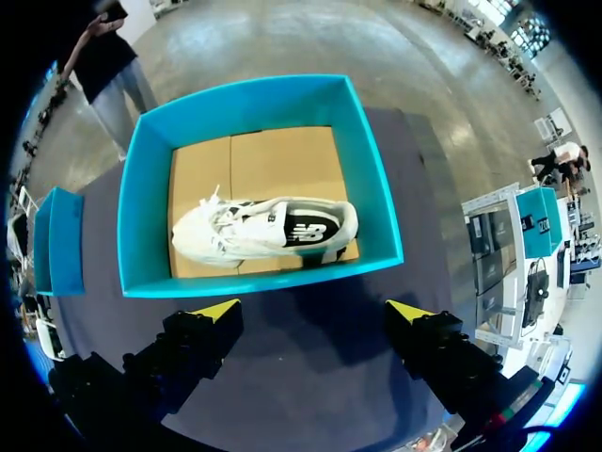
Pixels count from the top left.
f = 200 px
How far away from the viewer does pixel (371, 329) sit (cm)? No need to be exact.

33 cm.

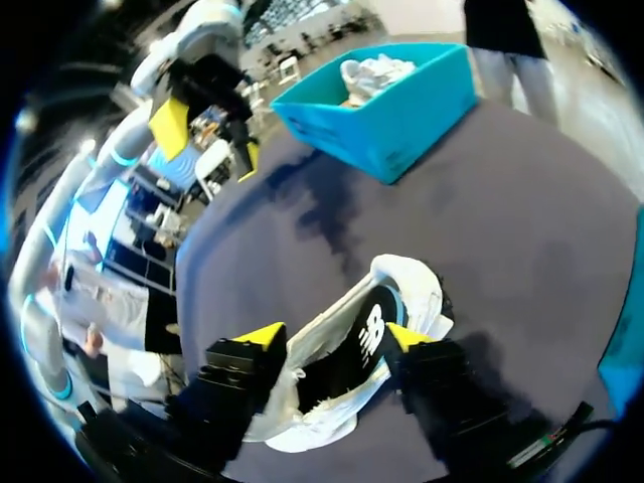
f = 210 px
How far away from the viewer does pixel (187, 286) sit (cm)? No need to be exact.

54 cm.

